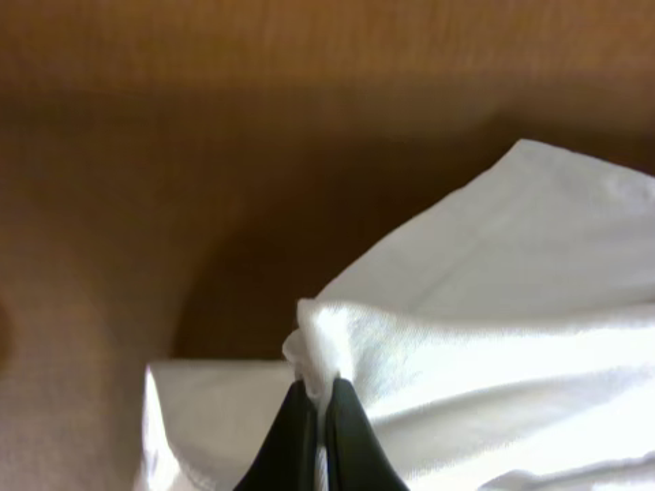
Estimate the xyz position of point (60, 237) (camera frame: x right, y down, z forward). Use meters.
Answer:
(-0.095, -0.003, 0.157)

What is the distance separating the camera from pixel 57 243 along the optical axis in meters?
0.157

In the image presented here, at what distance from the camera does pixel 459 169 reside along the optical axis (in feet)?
0.621

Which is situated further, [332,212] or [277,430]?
[332,212]

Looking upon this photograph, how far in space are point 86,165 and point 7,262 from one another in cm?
4.4

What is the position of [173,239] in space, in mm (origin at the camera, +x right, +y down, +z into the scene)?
(-58, -2, 167)

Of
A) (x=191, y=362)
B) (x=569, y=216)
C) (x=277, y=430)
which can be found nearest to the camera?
(x=277, y=430)

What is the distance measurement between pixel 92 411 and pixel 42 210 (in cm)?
8.0

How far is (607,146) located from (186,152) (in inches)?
7.40

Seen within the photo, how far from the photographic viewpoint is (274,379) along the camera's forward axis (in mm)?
181

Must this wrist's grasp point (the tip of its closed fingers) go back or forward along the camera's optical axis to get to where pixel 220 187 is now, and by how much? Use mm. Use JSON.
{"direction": "forward", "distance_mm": 72}

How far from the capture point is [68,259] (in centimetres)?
15.9

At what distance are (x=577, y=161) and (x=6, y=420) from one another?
0.259 meters

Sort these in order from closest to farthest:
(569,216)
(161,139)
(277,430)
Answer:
(277,430) → (161,139) → (569,216)

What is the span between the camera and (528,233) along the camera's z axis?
0.648 feet

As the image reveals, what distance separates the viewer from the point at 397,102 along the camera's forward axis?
17.6 cm

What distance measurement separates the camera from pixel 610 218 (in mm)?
204

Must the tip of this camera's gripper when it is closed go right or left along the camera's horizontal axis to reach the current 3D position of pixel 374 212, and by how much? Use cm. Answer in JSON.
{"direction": "right", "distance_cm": 2.1}

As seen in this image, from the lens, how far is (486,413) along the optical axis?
19.4cm

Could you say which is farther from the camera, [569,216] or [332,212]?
[569,216]

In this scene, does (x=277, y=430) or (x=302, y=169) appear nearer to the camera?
(x=277, y=430)

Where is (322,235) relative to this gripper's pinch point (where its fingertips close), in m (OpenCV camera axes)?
(-0.001, -0.038, 0.086)

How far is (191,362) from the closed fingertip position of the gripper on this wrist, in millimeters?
101

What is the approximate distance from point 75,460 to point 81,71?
0.487ft

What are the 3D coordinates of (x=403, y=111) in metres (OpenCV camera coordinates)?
(0.030, -0.054, 0.178)

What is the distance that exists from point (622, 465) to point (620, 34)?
8.45 inches

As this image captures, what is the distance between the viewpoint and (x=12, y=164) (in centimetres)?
14.8
